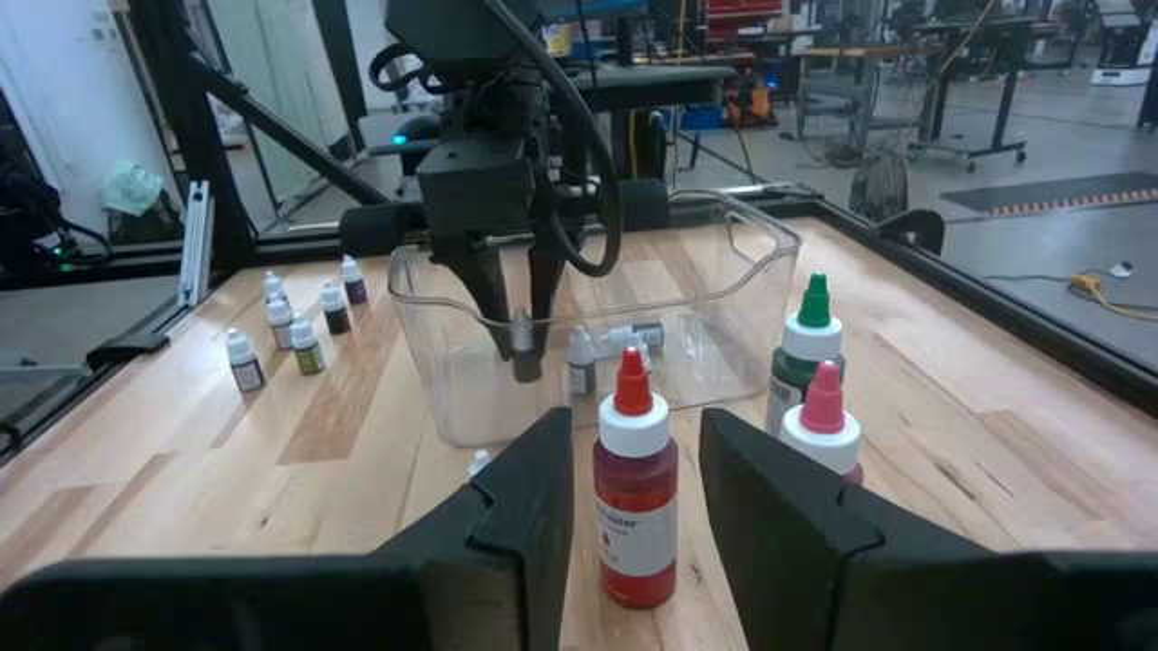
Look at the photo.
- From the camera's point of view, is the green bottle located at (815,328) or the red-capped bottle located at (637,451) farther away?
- The green bottle
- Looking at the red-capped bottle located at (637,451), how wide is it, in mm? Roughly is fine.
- 32 mm
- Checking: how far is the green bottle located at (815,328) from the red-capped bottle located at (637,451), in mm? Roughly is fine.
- 120 mm
